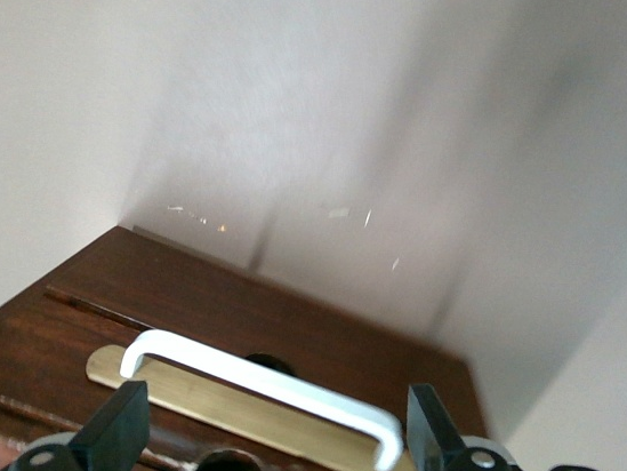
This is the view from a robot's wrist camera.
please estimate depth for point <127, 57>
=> 33.6 cm
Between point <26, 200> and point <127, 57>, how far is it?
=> 17.0 cm
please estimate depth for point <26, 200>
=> 39.7 cm
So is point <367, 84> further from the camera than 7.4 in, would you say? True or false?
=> True
